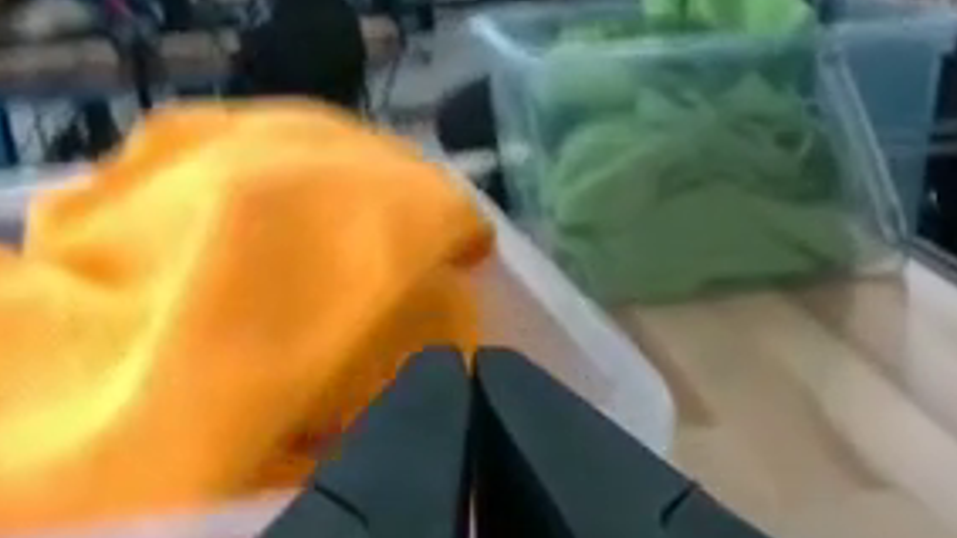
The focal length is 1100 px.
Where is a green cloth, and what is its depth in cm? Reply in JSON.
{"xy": [688, 174], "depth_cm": 61.2}
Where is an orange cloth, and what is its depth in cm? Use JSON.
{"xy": [123, 370], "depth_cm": 22.8}
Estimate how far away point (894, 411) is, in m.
0.485
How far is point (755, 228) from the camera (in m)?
0.626
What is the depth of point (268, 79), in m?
0.719
